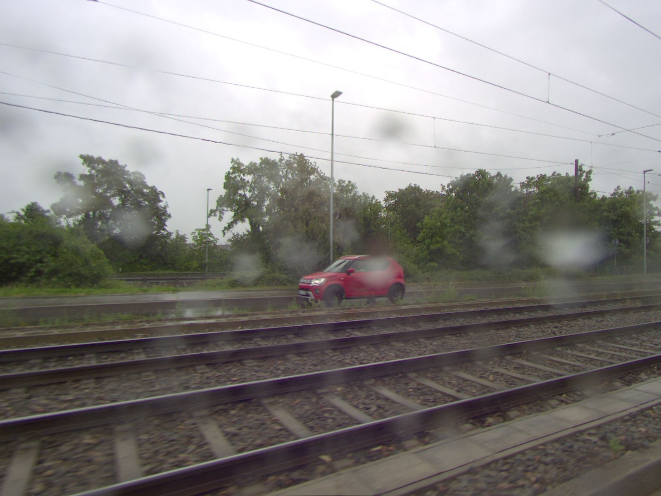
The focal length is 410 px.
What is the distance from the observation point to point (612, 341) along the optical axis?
23.5 feet

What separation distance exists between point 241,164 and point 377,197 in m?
19.2

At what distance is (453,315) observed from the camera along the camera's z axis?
10.1 m

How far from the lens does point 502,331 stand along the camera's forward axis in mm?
7893

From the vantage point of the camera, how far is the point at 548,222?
38.4 meters

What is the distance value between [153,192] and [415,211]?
1562 inches

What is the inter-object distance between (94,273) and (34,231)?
2621 millimetres

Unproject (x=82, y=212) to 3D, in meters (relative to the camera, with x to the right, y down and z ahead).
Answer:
(-20.21, -2.80, 33.44)

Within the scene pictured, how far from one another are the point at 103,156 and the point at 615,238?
46664 millimetres

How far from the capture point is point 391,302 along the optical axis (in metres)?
11.4

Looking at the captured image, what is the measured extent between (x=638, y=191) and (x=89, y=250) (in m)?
48.9

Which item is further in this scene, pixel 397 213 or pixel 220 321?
pixel 397 213

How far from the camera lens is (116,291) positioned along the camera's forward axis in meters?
14.1

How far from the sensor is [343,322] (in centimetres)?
865

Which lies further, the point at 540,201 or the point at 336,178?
the point at 336,178

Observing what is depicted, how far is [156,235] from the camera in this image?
3568 cm

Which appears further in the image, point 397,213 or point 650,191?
point 397,213

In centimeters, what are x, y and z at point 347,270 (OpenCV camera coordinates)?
(55, 70, 1301)

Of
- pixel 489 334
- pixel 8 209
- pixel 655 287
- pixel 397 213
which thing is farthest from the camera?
pixel 397 213

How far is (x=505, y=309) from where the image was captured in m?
11.1

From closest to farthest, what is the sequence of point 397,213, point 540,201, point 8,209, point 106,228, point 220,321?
point 220,321 < point 8,209 < point 106,228 < point 540,201 < point 397,213

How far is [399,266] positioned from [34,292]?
467 inches

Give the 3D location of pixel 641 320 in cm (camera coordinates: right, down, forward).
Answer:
(670, 150, 865)
